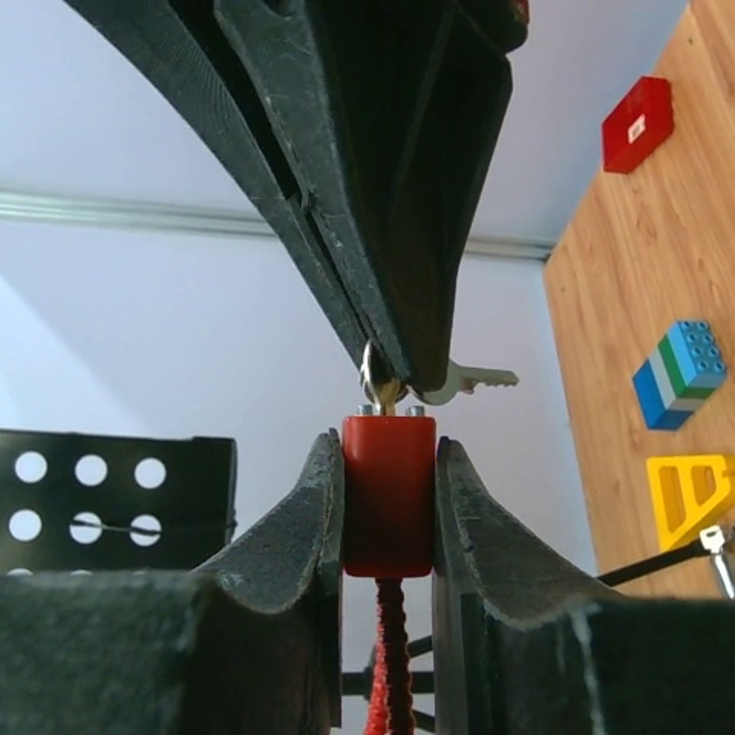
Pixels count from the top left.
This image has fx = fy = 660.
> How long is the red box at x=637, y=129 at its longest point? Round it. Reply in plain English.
A ruler laid along the red box at x=637, y=129 would read about 11 cm.
